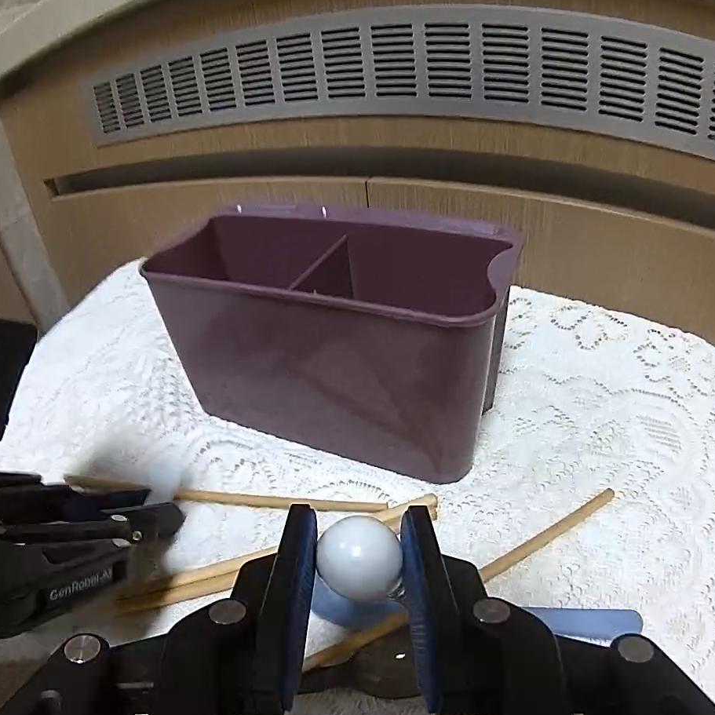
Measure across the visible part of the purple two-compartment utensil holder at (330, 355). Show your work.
True size ≈ 13.4 cm
Edge pixels: (298, 443), (341, 207)
Apparent size = √((341 - 298)² + (443 - 207)²) = 240 px
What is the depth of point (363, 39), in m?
0.27
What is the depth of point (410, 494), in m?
0.24
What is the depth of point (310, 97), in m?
0.31
